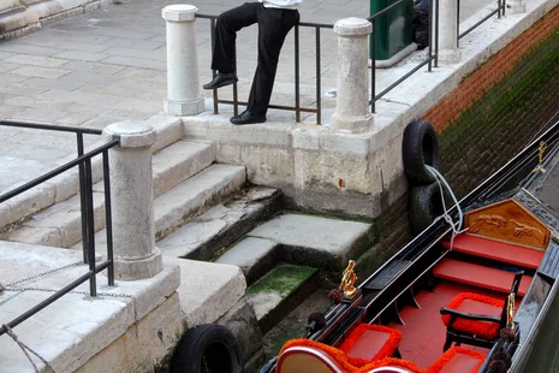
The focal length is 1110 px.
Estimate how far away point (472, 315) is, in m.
5.551
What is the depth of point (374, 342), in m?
5.004
